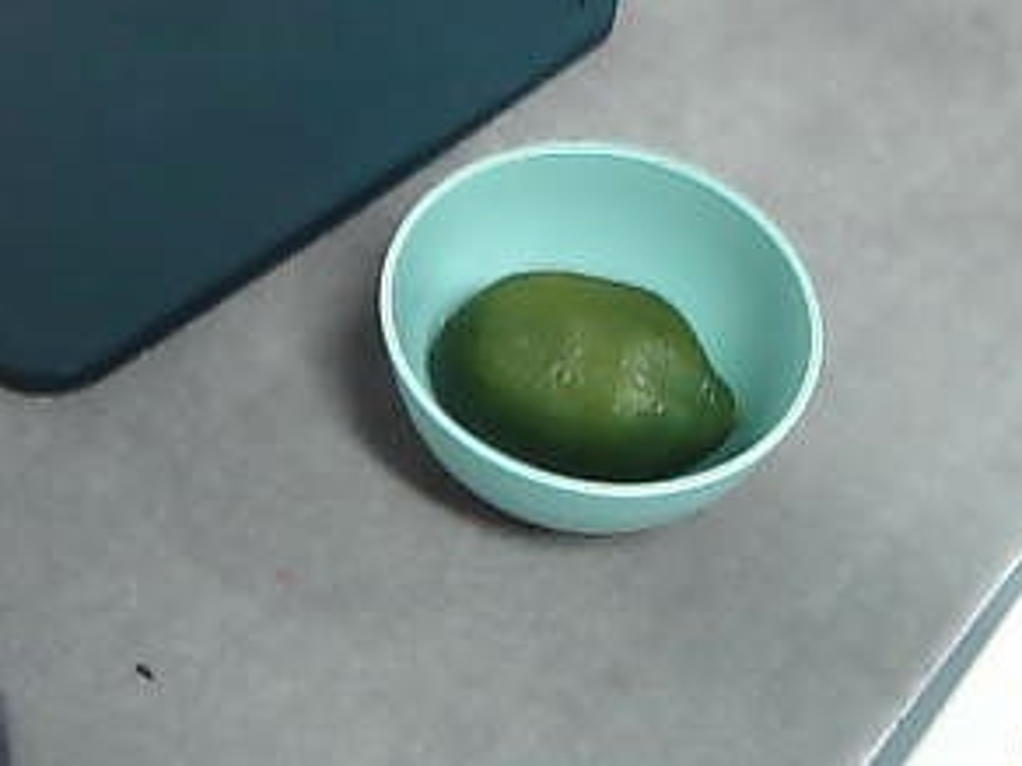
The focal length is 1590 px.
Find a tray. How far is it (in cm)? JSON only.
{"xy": [124, 113], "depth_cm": 52.3}
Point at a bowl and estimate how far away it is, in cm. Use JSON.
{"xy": [621, 211], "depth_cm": 47.4}
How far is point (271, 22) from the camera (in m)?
0.558
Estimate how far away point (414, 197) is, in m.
0.522
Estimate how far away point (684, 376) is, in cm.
43.5
